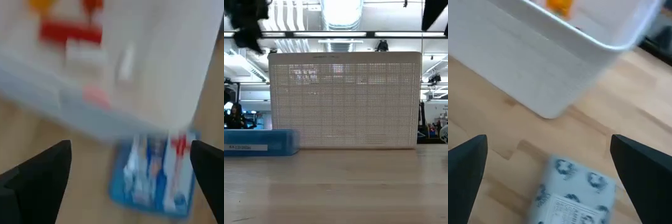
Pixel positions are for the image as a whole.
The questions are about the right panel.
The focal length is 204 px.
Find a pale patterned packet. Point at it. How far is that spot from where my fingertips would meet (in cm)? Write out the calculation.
Where the fingertips would meet: pixel (554, 146), depth ~ 10.9 cm
Pale patterned packet: pixel (573, 193), depth ~ 26.7 cm
Forward = object depth - fingertip depth = 26.7 - 10.9 = 15.8 cm
Right of the fingertips ~ 4.1 cm
Down from the fingertips ~ 8.9 cm
Total distance = sqrt(forward**2 + right**2 + down**2) = sqrt(15.8**2 + 4.1**2 + 8.9**2) = 18.6 cm
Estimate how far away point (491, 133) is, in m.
0.33
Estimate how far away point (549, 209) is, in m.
0.25
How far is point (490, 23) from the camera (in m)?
0.20
